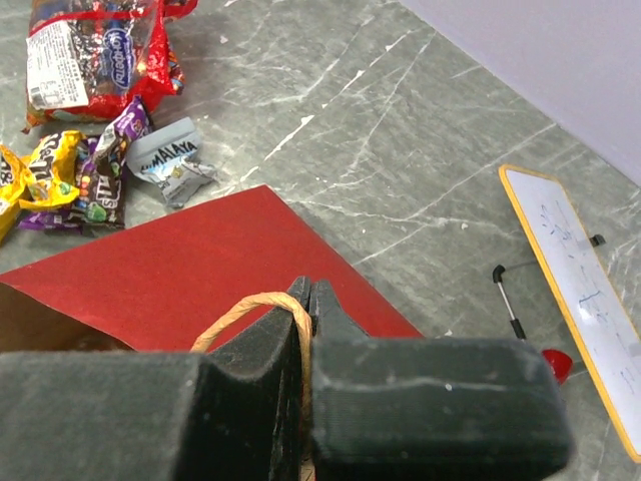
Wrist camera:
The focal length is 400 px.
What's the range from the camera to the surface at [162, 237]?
Roughly 27.6 cm.

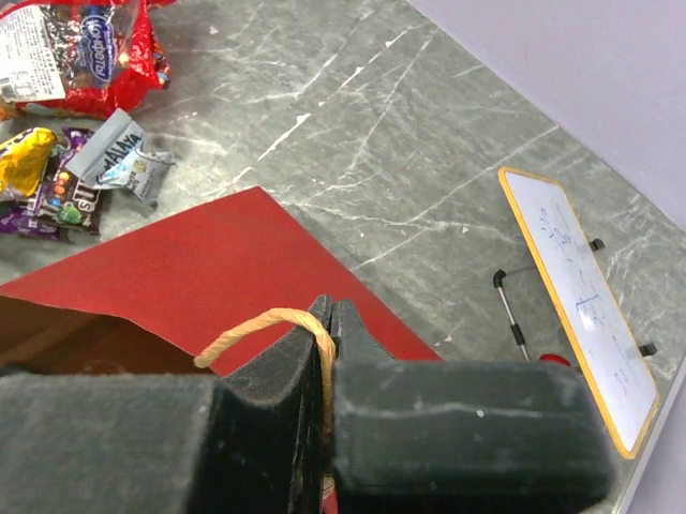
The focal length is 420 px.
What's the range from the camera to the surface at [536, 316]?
Roughly 54.3 cm.

